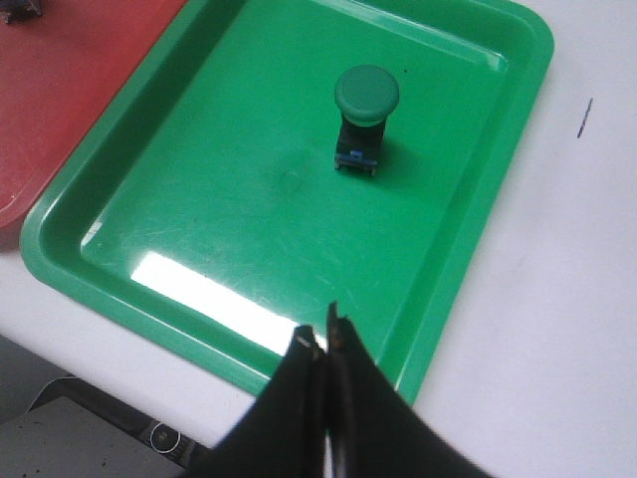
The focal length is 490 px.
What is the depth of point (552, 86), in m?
0.376
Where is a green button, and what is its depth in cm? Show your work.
Location: (365, 92)
Edge pixels: (344, 116), (387, 73)
Span in the image = sqrt((387 - 344)^2 + (116 - 73)^2) = 61 px
Actual span: about 3.7 cm
Depth = focal length * actual span / span in the image = 490 * 3.7 / 61 = 29.7 cm
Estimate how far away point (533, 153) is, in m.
0.355
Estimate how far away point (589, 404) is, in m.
0.295
